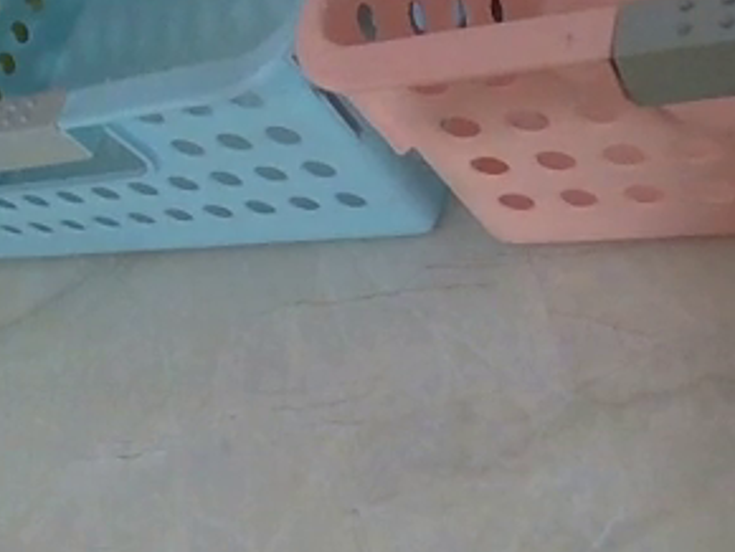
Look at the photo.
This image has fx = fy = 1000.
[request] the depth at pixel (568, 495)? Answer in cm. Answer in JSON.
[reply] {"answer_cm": 21.3}
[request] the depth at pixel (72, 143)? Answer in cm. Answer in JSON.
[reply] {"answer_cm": 23.0}
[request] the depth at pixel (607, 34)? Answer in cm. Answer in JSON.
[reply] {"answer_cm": 15.6}
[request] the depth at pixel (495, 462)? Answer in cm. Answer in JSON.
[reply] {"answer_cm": 22.5}
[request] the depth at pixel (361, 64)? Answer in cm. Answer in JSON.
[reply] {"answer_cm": 18.1}
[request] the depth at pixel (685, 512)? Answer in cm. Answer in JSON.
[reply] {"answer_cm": 19.9}
